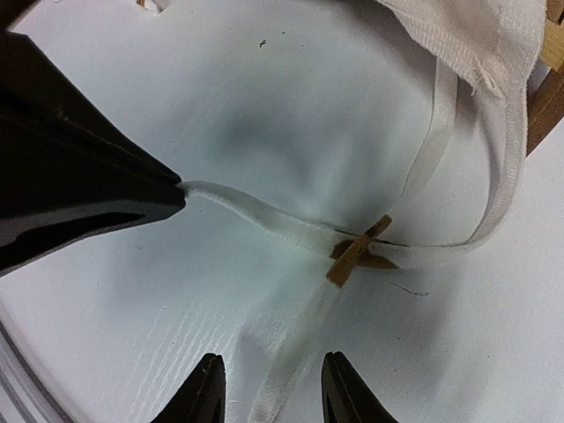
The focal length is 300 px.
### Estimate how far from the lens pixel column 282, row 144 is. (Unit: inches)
About 6 in.

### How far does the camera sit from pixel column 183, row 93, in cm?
About 17 cm.

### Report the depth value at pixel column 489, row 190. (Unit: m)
About 0.12 m.

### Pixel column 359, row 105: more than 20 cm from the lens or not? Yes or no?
No.

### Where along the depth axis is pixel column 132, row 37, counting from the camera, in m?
About 0.21 m.

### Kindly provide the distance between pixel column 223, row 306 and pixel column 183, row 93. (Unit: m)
About 0.13 m.

